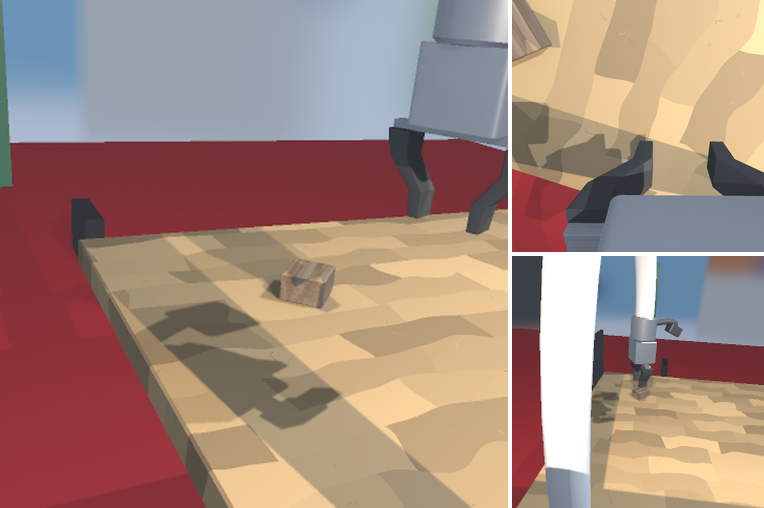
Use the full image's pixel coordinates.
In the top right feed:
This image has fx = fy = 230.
What is the forward (approach-axis) distance from the jaw tips to the block? Answer in cm. Round it.
10

how to center the jaws on the block? left or right, up or down, how much
Answer in cm. Round it.
14 left, 7 up

